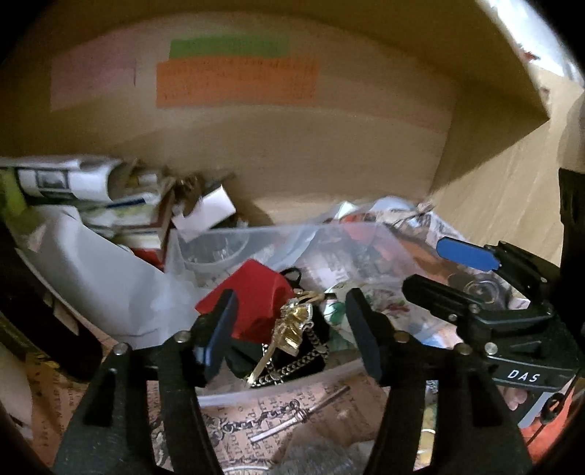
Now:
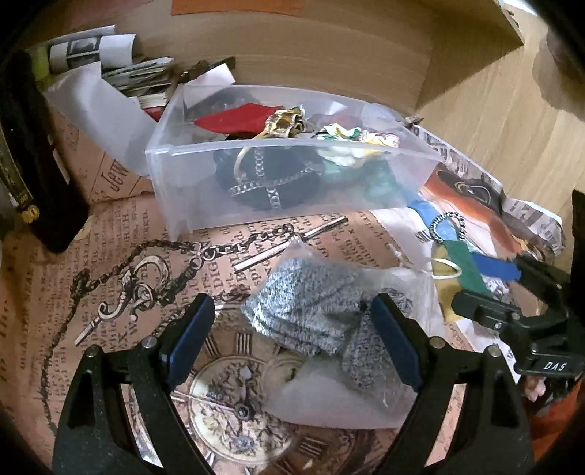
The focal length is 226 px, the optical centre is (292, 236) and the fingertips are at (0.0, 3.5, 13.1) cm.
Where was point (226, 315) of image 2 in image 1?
[247, 473]
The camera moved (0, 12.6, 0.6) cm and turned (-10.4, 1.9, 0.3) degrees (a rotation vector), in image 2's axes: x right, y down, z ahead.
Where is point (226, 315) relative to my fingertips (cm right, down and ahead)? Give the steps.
Match in image 1: (247, 473)
Lens distortion: too large to triangulate
Depth by eye ≈ 12.8 cm
Right of the camera ≈ -4.1 cm
Down from the camera ≈ 4.8 cm
From the fingertips = (right, down, depth) − fingertips = (-4.1, 4.8, 12.8) − (0.0, 3.5, 13.1) = (-4.1, 1.3, -0.3) cm
Between the fingers? maybe
